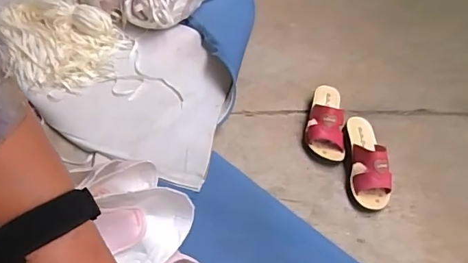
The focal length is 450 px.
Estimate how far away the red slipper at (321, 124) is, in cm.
104.7
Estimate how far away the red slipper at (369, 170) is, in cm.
97.6
